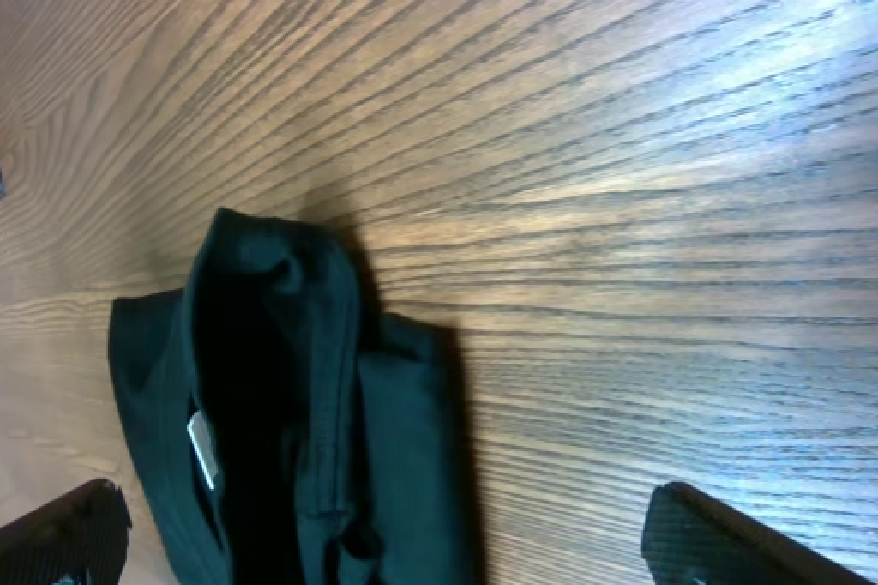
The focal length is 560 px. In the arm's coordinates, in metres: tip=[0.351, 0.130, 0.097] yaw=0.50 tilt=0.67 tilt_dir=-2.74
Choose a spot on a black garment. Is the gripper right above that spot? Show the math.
Black garment: at (331, 530)
Where the gripper would land: (600, 323)
Error right in the picture ≈ -0.079 m
Error up in the picture ≈ -0.098 m
Picture right, in the arm's axes = (cos(yaw), sin(yaw)) = (cos(0.50), sin(0.50)) = (0.878, 0.479)
Picture up, in the arm's axes = (-sin(yaw), cos(yaw)) = (-0.479, 0.878)
Move = error right · picture right + error up · picture up = -0.079 · (0.878, 0.479) + (-0.098) · (-0.479, 0.878) = (-0.022, -0.124) m
Target = tip + move = (0.351, 0.130) + (-0.022, -0.124) = (0.329, 0.006) m
Length of the move = √((-0.022)² + (-0.124)²) = 0.126 m
Lined up (within 0.02 m)? 0.126 ≥ 0.02, so no
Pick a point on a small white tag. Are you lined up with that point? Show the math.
Small white tag: at (198, 429)
Where the gripper would land: (600, 323)
Error right in the picture ≈ -0.120 m
Error up in the picture ≈ -0.052 m
Picture right, in the arm's axes = (cos(yaw), sin(yaw)) = (cos(0.50), sin(0.50)) = (0.878, 0.479)
Picture up, in the arm's axes = (-sin(yaw), cos(yaw)) = (-0.479, 0.878)
Move = error right · picture right + error up · picture up = -0.120 · (0.878, 0.479) + (-0.052) · (-0.479, 0.878) = (-0.080, -0.103) m
Target = tip + move = (0.351, 0.130) + (-0.080, -0.103) = (0.271, 0.027) m
Length of the move = √((-0.080)² + (-0.103)²) = 0.130 m
Lined up (within 0.02 m)? 0.130 ≥ 0.02, so no
